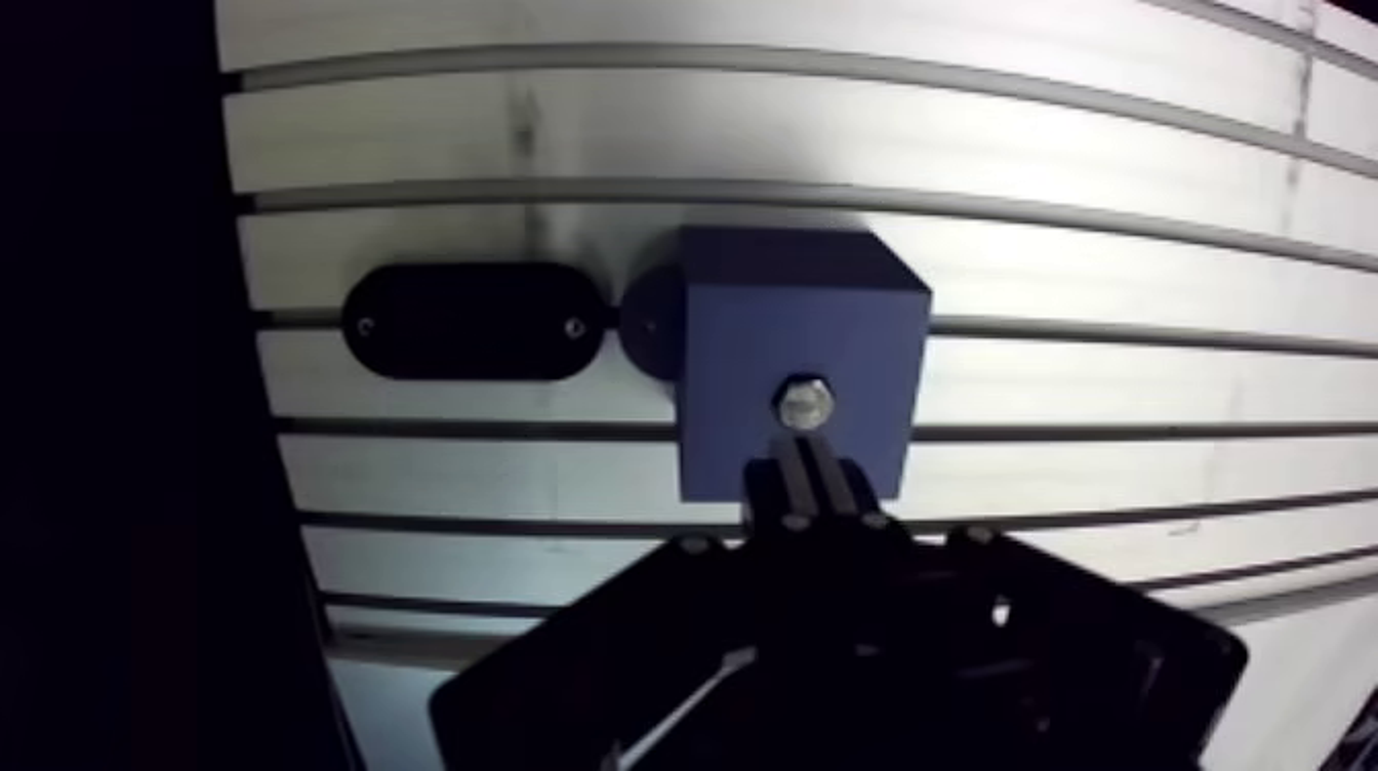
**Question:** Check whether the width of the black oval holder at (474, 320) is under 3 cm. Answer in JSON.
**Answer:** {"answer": false}

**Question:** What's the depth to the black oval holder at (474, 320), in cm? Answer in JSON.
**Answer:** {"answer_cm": 29}

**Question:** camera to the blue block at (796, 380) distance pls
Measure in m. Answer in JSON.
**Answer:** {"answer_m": 0.24}

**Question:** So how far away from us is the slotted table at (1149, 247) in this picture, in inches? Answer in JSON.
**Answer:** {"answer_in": 11}

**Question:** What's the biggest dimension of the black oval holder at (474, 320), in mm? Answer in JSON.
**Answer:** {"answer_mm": 108}

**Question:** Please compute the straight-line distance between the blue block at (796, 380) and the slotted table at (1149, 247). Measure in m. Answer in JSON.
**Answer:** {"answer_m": 0.19}

